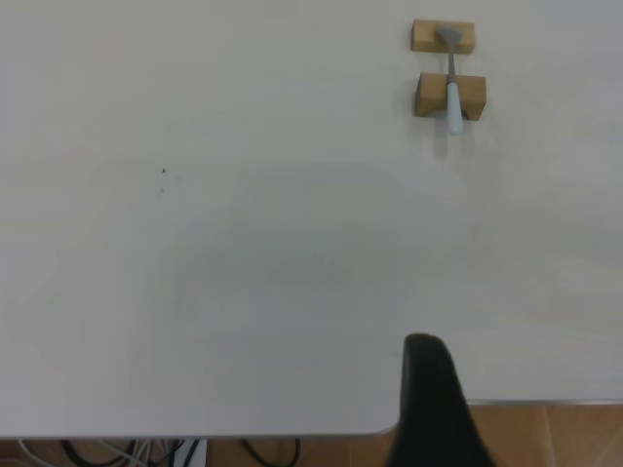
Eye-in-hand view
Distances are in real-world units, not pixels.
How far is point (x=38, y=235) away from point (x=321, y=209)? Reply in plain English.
Measured point to point, point (x=38, y=235) and point (x=321, y=209) are 24.2 cm apart.
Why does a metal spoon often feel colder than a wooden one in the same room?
Metal conducts heat away from your hand faster than wood does.
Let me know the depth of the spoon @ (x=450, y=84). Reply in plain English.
As far as I can tell, the spoon @ (x=450, y=84) is 53.7 cm from the camera.
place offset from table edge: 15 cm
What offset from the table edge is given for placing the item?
15 cm
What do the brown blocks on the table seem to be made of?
They seem to be made of wood.
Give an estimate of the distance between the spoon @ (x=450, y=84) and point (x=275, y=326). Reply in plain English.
The segment joining the spoon @ (x=450, y=84) and point (x=275, y=326) has a length of 26.5 cm.
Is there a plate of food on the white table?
No, there is no plate of food on the table.
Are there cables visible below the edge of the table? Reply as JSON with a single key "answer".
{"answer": "yes"}
